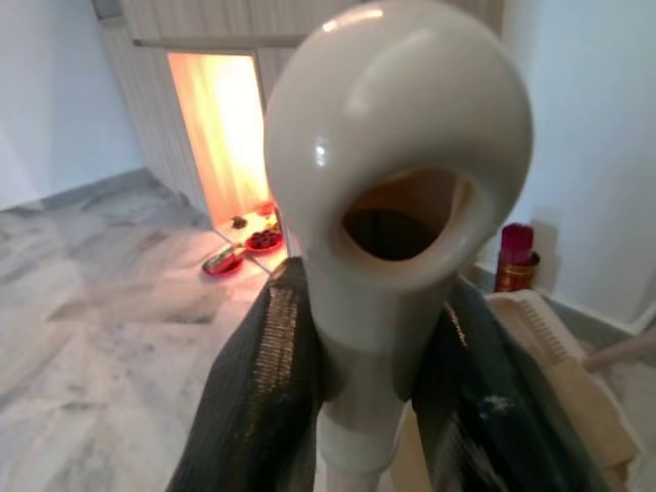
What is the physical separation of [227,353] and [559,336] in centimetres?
60.4

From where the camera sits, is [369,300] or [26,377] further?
[26,377]

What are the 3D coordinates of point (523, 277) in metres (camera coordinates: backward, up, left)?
(-1.016, -0.078, -0.466)

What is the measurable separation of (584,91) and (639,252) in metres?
0.367

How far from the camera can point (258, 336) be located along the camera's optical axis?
2.52 inches

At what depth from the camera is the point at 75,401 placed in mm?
1049

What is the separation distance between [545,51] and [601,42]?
0.343 ft

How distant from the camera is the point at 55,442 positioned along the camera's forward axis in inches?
37.76

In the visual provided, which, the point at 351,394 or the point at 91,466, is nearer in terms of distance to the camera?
the point at 351,394

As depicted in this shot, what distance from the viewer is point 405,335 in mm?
64

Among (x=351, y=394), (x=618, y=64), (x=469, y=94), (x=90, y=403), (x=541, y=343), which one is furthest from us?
(x=90, y=403)

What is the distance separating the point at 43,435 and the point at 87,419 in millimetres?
95

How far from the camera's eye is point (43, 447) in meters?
0.952

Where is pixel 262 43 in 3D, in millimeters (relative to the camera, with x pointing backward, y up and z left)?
(-948, 463, 161)

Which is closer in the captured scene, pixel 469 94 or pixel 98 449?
pixel 469 94

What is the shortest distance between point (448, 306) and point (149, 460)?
41.03 inches

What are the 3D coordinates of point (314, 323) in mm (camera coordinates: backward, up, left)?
(-70, -13, 3)

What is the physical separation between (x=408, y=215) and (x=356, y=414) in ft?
0.143

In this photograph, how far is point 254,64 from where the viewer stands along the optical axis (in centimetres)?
100.8

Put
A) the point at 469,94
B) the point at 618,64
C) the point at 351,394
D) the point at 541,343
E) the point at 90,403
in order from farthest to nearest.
1. the point at 90,403
2. the point at 618,64
3. the point at 541,343
4. the point at 351,394
5. the point at 469,94

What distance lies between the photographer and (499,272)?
1.054 meters

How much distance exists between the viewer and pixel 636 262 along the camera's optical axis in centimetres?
91.1

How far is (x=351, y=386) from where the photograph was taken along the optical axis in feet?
0.246
